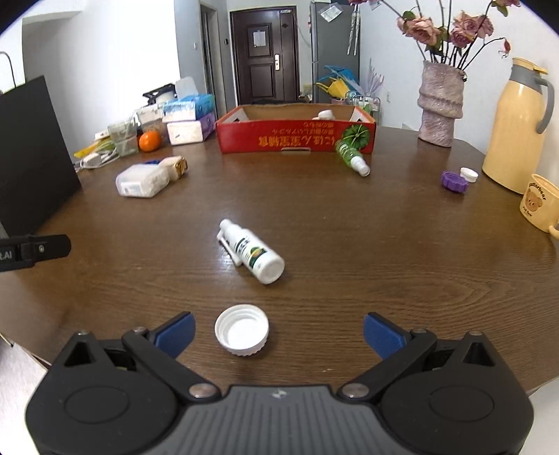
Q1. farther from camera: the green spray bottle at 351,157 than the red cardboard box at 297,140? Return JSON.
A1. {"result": false}

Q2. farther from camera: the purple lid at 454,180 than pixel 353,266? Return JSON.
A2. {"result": true}

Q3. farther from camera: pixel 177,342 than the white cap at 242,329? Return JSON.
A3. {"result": false}

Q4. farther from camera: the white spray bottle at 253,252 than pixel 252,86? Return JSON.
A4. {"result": false}

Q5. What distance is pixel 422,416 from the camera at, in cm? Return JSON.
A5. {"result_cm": 4}

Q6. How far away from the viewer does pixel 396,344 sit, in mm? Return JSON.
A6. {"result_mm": 95}

